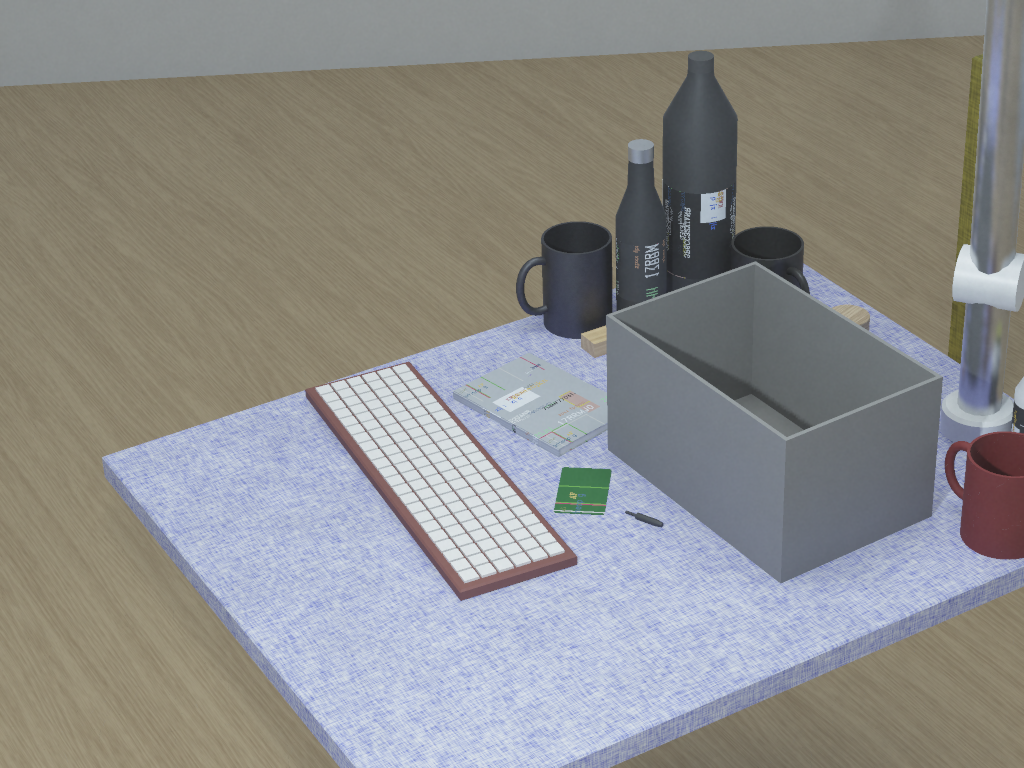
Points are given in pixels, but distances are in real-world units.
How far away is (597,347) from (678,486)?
31.5 cm

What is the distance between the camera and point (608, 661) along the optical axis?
2.106 m

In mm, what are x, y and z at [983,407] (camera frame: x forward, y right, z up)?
(2382, 509, -25)

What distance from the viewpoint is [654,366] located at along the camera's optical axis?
2.278m

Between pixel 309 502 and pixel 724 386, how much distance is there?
1.592ft

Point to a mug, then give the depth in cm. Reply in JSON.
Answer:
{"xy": [991, 493], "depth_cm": 218.9}

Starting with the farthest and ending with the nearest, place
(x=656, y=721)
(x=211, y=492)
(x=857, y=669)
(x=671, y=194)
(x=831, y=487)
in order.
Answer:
(x=857, y=669) → (x=671, y=194) → (x=211, y=492) → (x=831, y=487) → (x=656, y=721)

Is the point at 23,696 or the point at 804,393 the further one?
the point at 23,696

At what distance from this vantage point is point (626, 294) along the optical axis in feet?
8.582

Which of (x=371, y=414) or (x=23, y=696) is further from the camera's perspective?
(x=23, y=696)

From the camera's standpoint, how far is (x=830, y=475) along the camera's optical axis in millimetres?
2172

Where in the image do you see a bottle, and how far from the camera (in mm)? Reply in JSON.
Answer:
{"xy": [640, 232], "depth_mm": 2565}

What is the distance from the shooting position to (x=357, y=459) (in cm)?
240.0

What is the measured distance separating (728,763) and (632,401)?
1.101 metres

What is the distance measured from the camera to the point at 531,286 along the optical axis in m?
4.536

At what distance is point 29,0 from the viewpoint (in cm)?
538.8

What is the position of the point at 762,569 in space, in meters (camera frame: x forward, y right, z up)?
(2.222, 0.252, -0.187)

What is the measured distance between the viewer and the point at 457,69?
5.495 meters

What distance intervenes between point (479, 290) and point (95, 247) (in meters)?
0.864
